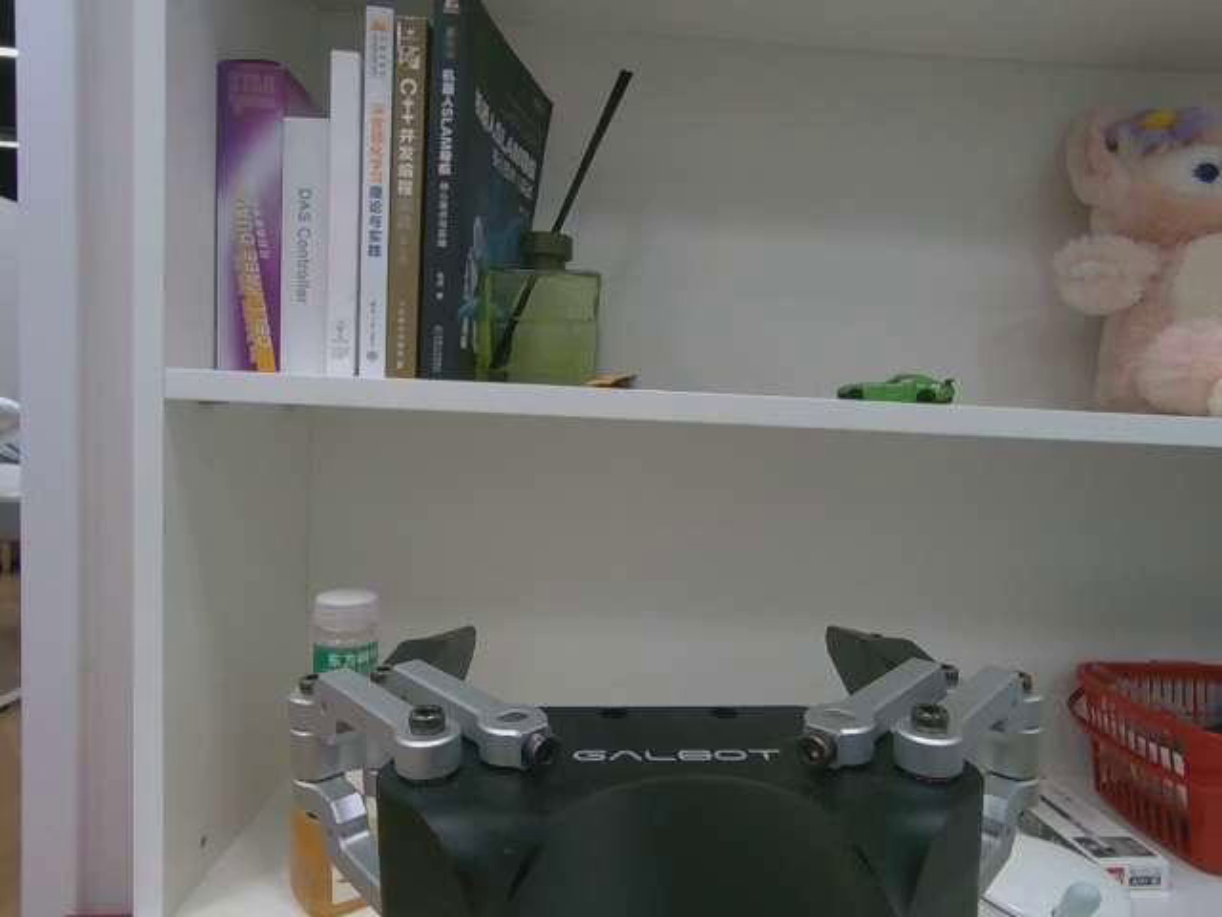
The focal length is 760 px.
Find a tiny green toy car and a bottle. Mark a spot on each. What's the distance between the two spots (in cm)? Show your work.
Tiny green toy car: at (909, 386), depth ≈ 54.2 cm
Bottle: at (548, 348), depth ≈ 55.9 cm
Difference across the image ≈ 26.4 cm
Depth difference = 55.9 - 54.2 = 1.7 cm
Distance = √(difference across the image² + depth difference²) = √(26.4² + 1.7²) = 26.5 cm
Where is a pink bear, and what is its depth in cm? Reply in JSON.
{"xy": [1142, 170], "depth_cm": 61.5}
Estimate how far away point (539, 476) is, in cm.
69.2
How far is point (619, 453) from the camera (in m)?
0.694
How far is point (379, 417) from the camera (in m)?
0.642
